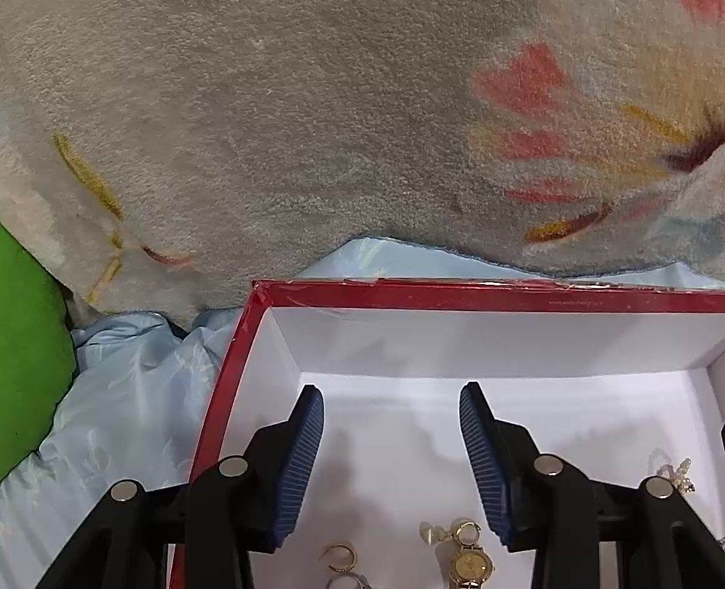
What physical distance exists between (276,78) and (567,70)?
12.7 centimetres

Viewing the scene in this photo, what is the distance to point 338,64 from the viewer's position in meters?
0.14

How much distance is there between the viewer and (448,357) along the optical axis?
219 millimetres

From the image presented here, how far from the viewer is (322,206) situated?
0.708 ft

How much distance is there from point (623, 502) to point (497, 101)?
159 mm

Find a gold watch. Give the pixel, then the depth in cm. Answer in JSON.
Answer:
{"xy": [468, 581], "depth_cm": 15.2}

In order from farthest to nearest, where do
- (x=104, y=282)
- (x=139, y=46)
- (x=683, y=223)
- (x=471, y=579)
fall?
(x=104, y=282), (x=683, y=223), (x=471, y=579), (x=139, y=46)

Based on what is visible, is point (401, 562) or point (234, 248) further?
point (234, 248)

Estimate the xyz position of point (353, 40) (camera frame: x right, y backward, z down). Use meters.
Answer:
(-0.005, -0.133, -0.103)

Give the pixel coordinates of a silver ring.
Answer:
(347, 588)

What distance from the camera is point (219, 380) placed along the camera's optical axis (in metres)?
0.16

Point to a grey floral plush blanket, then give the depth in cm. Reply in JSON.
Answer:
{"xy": [327, 73], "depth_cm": 14.7}

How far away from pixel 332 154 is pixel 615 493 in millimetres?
182

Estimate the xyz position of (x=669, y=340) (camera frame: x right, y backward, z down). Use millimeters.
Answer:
(191, -185, 29)

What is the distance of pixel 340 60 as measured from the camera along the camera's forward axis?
14.1cm

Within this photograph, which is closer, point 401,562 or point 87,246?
point 401,562

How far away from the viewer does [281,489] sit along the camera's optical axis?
0.08 m

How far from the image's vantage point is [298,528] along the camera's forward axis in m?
0.19

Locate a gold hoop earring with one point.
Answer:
[341, 556]

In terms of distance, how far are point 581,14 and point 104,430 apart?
366 mm

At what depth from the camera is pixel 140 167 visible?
0.18 meters
